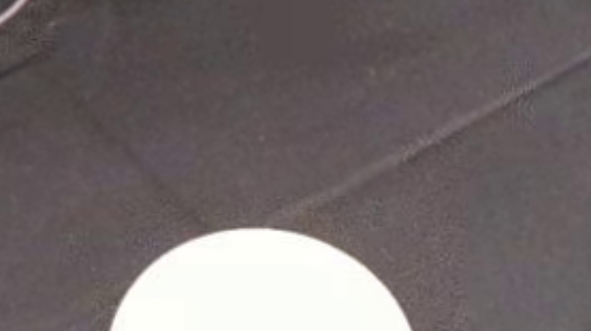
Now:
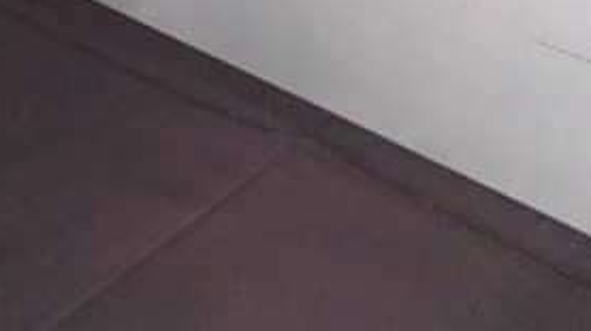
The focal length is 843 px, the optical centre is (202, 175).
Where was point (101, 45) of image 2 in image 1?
out of view
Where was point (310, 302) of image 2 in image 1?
out of view
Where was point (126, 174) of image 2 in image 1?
out of view
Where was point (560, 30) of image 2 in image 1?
out of view
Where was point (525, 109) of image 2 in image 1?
out of view
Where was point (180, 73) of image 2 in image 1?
out of view
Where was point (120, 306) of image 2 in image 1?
[566, 101]
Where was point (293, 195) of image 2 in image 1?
out of view
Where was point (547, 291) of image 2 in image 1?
out of view
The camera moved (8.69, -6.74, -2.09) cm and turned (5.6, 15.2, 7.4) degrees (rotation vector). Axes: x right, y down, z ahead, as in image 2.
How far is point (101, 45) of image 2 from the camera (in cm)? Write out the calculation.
Same point in image 1: out of view, so can't triangulate
Depth ≈ 56.7 cm
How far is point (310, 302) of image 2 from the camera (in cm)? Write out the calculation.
Same point in image 1: out of view, so can't triangulate
Depth ≈ 38.9 cm
